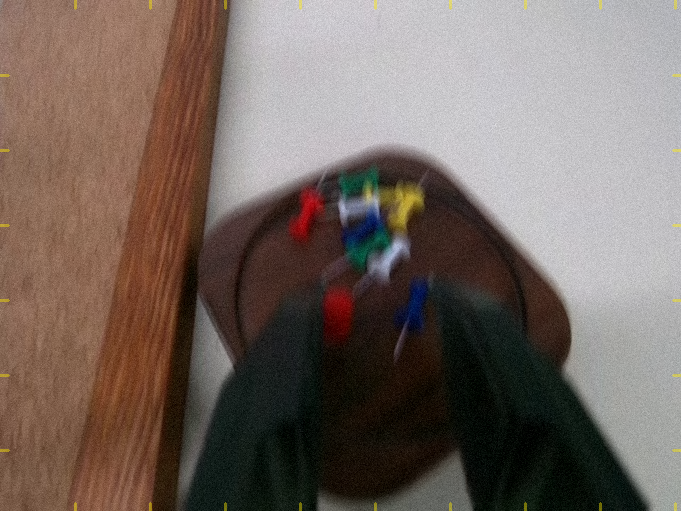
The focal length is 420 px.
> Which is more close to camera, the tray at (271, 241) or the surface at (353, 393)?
The surface at (353, 393)
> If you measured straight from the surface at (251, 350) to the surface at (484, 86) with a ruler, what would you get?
6.6 inches
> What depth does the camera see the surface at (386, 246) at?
5.1 inches
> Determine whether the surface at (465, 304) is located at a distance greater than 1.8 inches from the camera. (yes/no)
Yes
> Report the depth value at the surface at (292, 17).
7.9 inches
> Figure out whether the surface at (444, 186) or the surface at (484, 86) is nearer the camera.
The surface at (444, 186)
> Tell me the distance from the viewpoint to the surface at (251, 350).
2.9 inches
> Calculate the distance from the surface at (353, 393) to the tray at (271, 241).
2.0 inches
